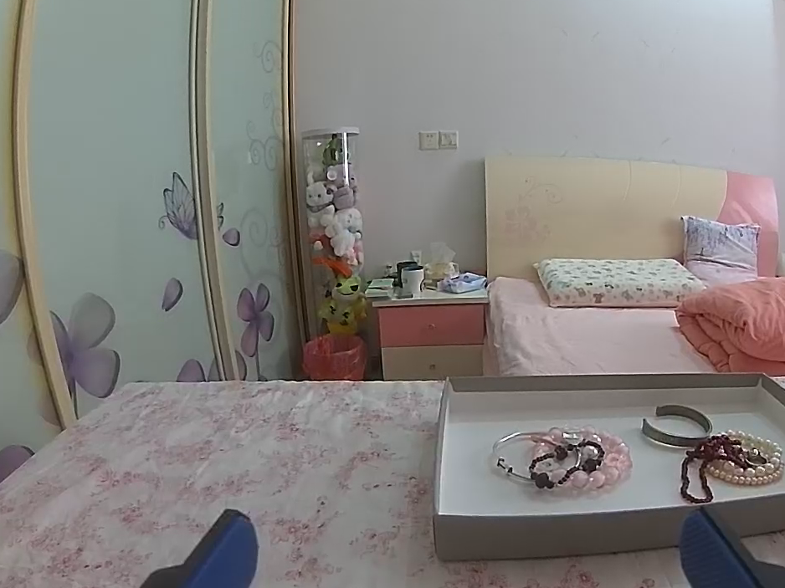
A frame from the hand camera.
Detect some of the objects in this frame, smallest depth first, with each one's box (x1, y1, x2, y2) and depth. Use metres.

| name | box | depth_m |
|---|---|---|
| red trash bin | [304, 334, 367, 381] | 1.985 |
| pink nightstand | [370, 289, 489, 381] | 2.095 |

